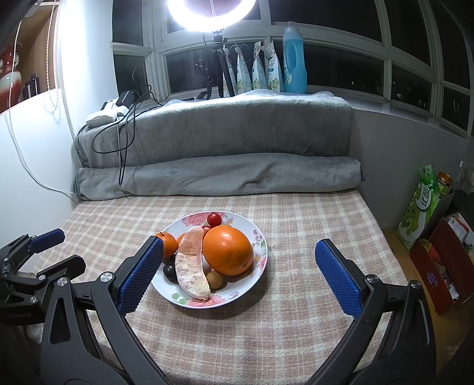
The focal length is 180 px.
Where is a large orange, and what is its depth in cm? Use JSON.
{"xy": [227, 250], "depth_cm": 20.9}
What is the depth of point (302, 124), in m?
0.365
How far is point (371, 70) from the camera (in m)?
0.811
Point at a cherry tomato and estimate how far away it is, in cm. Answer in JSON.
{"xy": [214, 219], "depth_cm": 29.3}
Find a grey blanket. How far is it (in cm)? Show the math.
Location: (185, 144)
Edges: (215, 99), (218, 195)
Size in the image = sqrt((218 - 215)**2 + (195 - 99)**2) = 96 px
Real size ~ 21.4 cm
Distance = focal length * real size / size in the image = 180 * 21.4 / 96 = 40.1 cm
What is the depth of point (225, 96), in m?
0.540
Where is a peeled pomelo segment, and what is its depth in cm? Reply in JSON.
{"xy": [191, 278], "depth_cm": 20.3}
